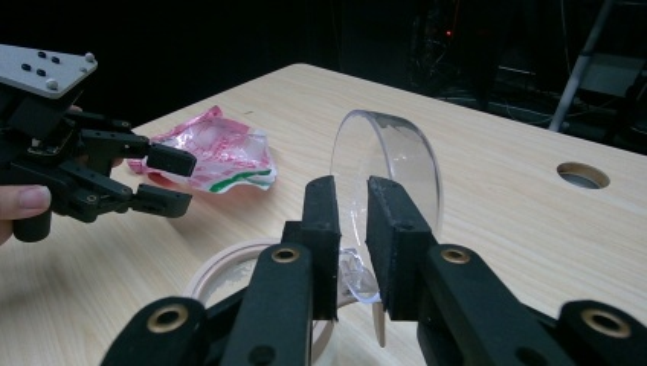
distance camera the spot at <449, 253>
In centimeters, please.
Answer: 7.2 cm
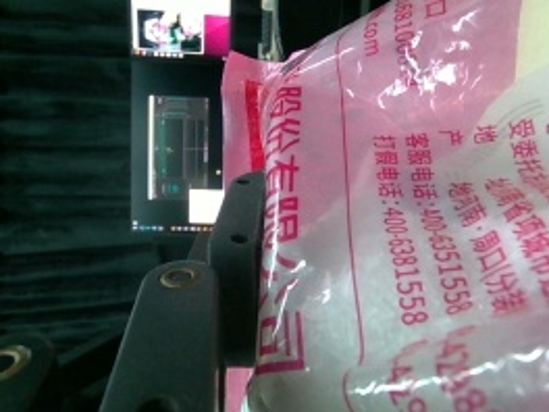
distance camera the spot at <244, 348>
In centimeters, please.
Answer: 8.0 cm
